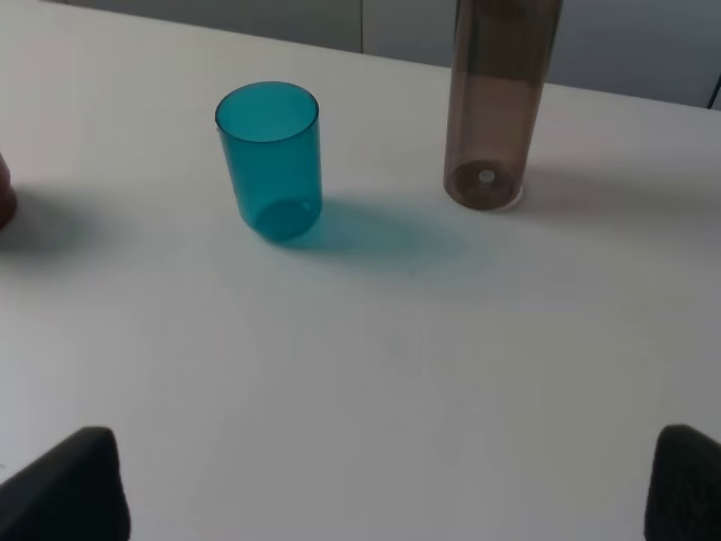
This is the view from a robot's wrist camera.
Is the cup near column 266, row 121's width under 100 millimetres?
=> yes
Report the longest visible dimension of the cup near column 266, row 121.
=> around 112 millimetres
Along the viewing direction, how far away is the bottle near column 504, row 36?
=> around 417 millimetres
